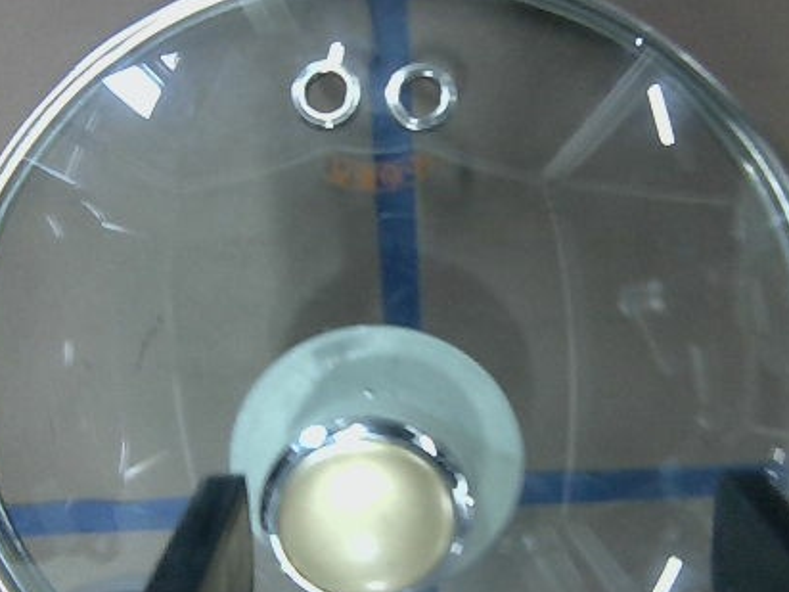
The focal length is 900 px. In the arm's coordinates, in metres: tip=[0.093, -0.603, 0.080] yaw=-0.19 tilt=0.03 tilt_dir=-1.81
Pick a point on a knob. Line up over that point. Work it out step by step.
Knob: pixel (362, 508)
Going straight down, the gripper lands at: (473, 425)
Offset right in the picture ~ -0.024 m
Offset up in the picture ~ -0.008 m
Picture right, in the arm's axes = (cos(yaw), sin(yaw)) = (cos(-0.19), sin(-0.19)) = (0.982, -0.189)
Picture up, in the arm's axes = (-sin(yaw), cos(yaw)) = (0.189, 0.982)
Move = offset right * picture right + offset up * picture up = -0.024 * (0.982, -0.189) + (-0.008) * (0.189, 0.982) = (-0.025, -0.003) m
New position = tip + move = (0.093, -0.603) + (-0.025, -0.003) = (0.068, -0.606) m
Distance to move = sqrt((-0.025)**2 + (-0.003)**2) = 0.025 m
Already lined up (within 0.02 m)? 0.025 >= 0.02, so no
